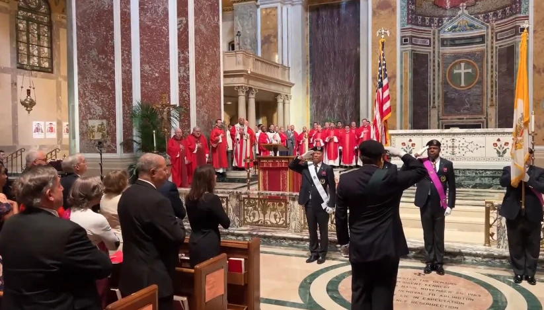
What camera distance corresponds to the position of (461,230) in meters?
7.60

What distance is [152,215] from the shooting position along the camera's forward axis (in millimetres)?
2811

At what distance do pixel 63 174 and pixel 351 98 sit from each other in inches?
516

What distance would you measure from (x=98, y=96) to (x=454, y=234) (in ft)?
30.4

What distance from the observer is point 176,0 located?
1234 cm

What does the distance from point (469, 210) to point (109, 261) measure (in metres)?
7.97

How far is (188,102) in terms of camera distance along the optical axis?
496 inches

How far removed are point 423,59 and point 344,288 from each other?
48.2 feet

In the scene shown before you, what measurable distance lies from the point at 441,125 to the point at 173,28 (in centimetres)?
1104

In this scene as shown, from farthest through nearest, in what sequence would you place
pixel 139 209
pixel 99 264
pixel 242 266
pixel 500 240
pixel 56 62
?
pixel 56 62 > pixel 500 240 > pixel 242 266 > pixel 139 209 > pixel 99 264

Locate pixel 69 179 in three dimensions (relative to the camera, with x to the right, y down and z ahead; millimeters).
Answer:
(-1930, 233, 4402)

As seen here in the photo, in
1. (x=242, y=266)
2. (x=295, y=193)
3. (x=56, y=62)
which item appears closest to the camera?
(x=242, y=266)

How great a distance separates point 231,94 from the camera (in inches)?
715

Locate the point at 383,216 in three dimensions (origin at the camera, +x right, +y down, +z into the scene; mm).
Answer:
(778, 428, 3211)

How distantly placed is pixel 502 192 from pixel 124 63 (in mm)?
9913

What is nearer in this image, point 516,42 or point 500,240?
point 500,240

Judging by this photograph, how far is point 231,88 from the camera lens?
56.6 feet

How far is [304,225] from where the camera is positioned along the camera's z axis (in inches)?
283

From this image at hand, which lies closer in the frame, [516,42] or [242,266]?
[242,266]

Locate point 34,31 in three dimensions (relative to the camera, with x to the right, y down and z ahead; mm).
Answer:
(-9462, -4915, 18344)

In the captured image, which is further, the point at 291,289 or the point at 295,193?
the point at 295,193

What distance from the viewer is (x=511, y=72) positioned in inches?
656

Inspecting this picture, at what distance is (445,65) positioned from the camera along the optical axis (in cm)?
1798
